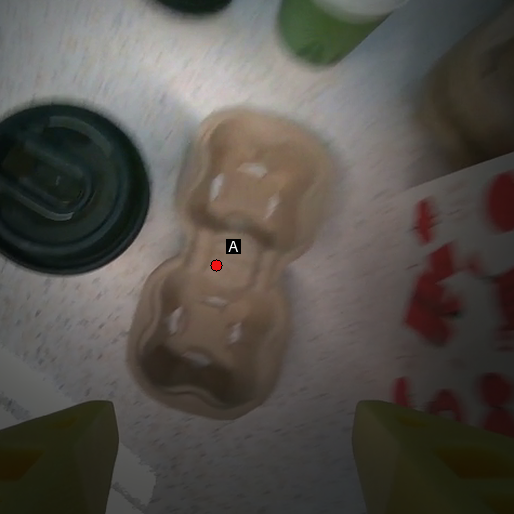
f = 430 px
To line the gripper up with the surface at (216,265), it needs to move 0.010 m left.
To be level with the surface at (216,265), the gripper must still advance 0.192 m.
